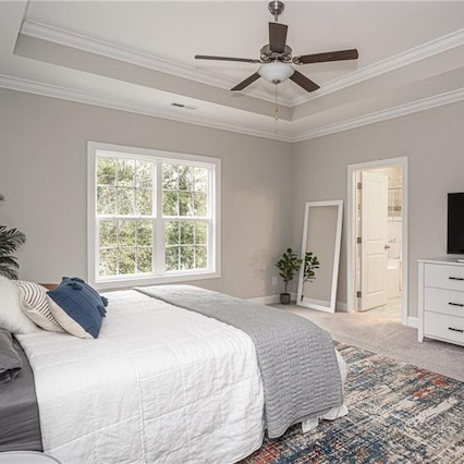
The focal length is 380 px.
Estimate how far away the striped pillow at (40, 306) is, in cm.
199.5
